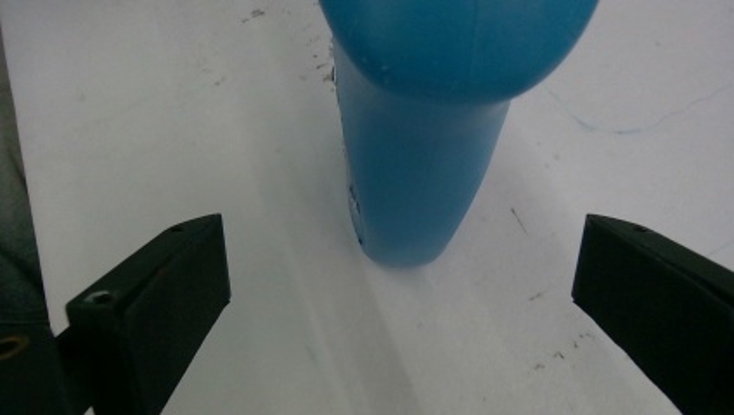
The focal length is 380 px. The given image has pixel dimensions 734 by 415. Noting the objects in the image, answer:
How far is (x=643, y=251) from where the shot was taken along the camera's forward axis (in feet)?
0.249

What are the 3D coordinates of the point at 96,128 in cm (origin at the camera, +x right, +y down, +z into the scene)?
(-16.4, -4.7, 22.6)

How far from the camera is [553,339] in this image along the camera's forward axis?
0.178 meters

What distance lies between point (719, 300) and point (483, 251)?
0.432ft

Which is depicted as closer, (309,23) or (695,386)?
(695,386)

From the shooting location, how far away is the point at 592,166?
20.8 cm

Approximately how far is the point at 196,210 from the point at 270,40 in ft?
0.399

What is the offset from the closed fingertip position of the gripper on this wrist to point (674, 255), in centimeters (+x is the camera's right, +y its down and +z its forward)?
(5.2, 0.3, -3.9)

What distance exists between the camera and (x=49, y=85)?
0.238 m

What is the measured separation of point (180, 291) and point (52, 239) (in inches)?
7.31

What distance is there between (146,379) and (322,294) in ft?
0.418

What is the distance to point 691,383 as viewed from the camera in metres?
0.067

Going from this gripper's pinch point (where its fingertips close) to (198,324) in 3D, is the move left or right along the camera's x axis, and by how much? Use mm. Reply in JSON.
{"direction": "left", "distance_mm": 45}

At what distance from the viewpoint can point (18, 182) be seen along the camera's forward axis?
226mm

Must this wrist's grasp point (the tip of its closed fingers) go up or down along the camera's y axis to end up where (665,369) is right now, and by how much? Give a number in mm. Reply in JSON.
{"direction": "down", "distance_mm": 25}

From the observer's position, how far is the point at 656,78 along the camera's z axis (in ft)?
0.746

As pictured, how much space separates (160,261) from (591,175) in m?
0.214

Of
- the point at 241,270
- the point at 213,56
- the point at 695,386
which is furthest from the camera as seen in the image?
the point at 213,56

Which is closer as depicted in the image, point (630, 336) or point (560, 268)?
point (630, 336)

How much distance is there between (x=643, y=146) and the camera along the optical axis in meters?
0.212

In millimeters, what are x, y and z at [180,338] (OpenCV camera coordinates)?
(-36, 26, 73)

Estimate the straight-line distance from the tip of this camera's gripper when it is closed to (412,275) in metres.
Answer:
0.084

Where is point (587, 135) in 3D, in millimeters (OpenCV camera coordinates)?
(127, -41, 215)

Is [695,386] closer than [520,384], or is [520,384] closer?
[695,386]

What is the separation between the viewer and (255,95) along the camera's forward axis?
0.757ft

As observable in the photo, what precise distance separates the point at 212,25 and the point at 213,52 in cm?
2.4

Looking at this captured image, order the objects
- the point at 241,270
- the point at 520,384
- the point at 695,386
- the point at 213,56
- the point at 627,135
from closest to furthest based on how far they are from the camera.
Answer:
the point at 695,386, the point at 520,384, the point at 241,270, the point at 627,135, the point at 213,56
